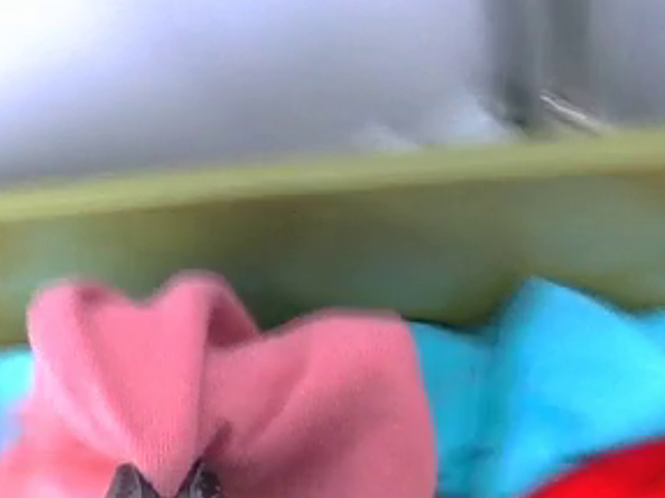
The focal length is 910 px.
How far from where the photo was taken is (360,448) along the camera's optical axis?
152 millimetres

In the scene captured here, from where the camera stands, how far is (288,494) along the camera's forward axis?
142 millimetres

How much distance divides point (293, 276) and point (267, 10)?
3.68 inches

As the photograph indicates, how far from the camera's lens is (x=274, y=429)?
0.141 meters

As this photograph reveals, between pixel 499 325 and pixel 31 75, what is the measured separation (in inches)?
6.03

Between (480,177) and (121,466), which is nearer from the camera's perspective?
(121,466)

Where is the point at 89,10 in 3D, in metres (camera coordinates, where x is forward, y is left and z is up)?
(0.256, 0.068, 0.067)

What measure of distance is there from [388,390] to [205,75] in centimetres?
17.4

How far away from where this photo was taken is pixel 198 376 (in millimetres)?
136

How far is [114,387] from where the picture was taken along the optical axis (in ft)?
0.437

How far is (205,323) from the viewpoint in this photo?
0.147 meters

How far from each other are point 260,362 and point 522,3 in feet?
0.811

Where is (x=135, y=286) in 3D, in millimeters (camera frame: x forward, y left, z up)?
(258, 57, -10)

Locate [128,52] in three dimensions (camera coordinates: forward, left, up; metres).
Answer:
(0.276, 0.062, 0.059)

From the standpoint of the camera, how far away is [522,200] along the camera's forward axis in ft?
0.704

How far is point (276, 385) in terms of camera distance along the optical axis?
145 mm

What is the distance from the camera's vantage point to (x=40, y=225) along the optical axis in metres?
0.234

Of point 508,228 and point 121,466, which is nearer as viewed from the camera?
point 121,466

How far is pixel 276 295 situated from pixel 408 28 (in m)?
0.127

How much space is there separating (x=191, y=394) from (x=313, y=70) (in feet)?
0.706
